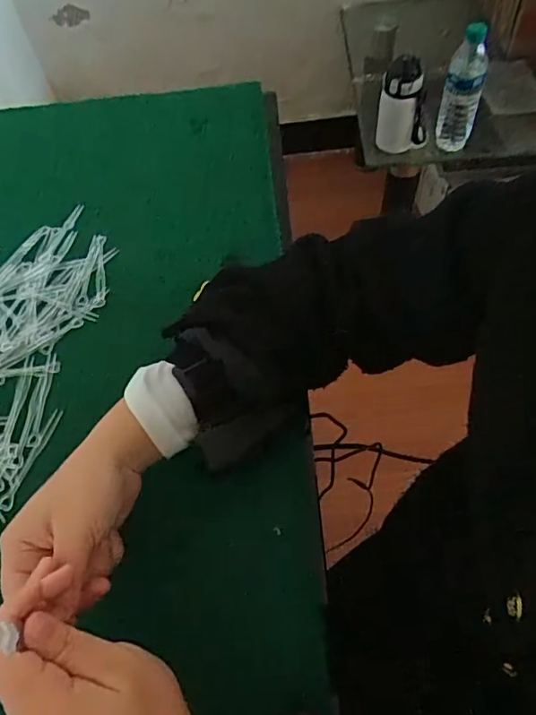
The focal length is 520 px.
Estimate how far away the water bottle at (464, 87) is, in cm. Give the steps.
Edge pixels: (480, 21), (445, 152)
Actual size ≈ 25.1 cm
Size in pixels = sqrt((480 - 445)^2 + (152 - 21)^2) = 136 px
Depth = focal length * actual size / size in pixels = 520 * 25.1 / 136 = 96.0 cm
